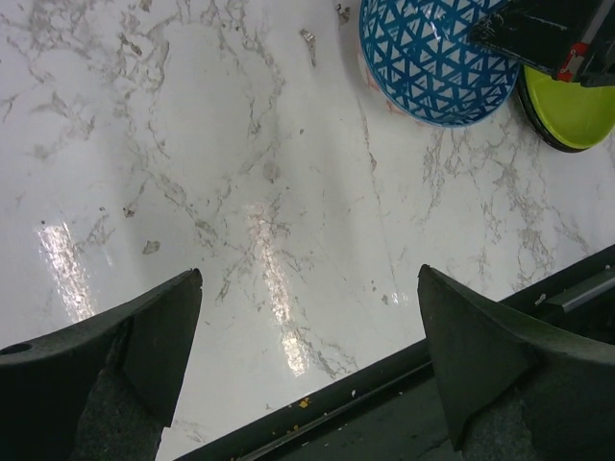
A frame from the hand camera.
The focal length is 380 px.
From where the camera sits, does the blue bowl at pixel (427,57) lie nearer than the spot at pixel (155,424)? -> No.
depth from camera for the spot at pixel (379,350) -> Approximately 12.1 inches.
How far from the camera would you say the spot at pixel (360,254) is? -> Approximately 11.6 inches.
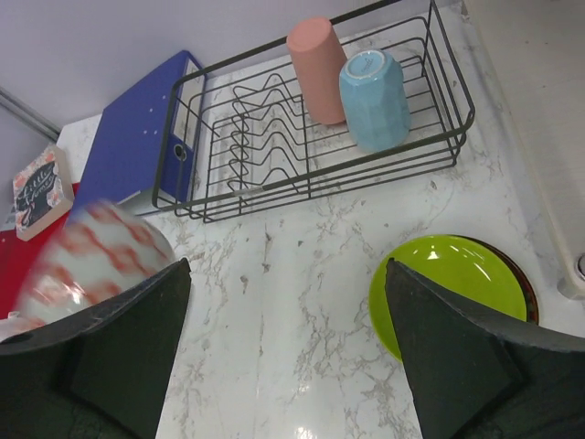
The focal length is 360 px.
From where the camera sits, does the spot at pixel (39,171) lie nearer than the spot at pixel (314,98)? -> No.
depth from camera for the dark red-edged bowl at pixel (517,267) -> Approximately 14.6 inches.
How far from the camera would you say the spot at pixel (540,143) is? -> Approximately 14.6 inches.
